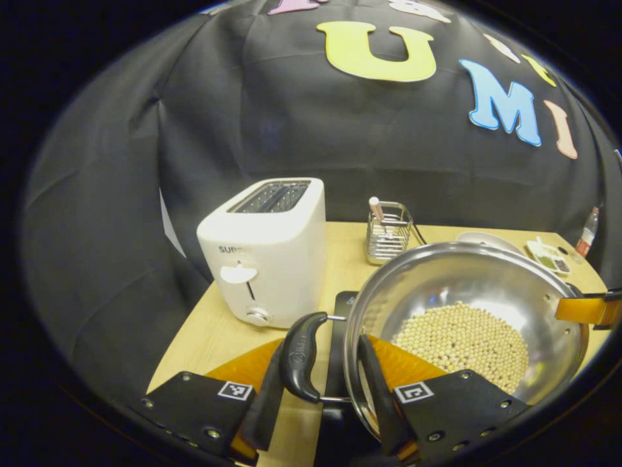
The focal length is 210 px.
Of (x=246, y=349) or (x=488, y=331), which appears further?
(x=246, y=349)

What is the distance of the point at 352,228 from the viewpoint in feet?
1.842

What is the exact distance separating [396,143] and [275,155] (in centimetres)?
33.1

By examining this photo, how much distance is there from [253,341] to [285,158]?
1.610 feet

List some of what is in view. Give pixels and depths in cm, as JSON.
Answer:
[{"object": "white toaster", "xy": [267, 249], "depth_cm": 19.1}, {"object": "steel pot", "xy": [465, 305], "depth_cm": 19.3}]

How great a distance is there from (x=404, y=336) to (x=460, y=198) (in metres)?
0.562

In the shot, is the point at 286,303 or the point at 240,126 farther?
the point at 240,126

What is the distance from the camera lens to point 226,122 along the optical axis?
1.572 feet

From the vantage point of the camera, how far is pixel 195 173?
1.808 feet

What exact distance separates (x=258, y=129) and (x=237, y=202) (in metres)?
0.355

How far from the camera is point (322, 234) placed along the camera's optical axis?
13.59 inches

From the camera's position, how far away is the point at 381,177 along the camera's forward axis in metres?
0.527

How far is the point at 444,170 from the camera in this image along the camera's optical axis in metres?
0.484

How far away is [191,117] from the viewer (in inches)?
18.05

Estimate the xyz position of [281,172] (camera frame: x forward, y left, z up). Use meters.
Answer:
(0.550, 0.084, 0.193)

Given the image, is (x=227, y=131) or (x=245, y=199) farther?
(x=227, y=131)

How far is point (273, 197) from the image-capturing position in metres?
0.304

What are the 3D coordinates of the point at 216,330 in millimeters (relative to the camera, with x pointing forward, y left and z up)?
(265, 150, -167)
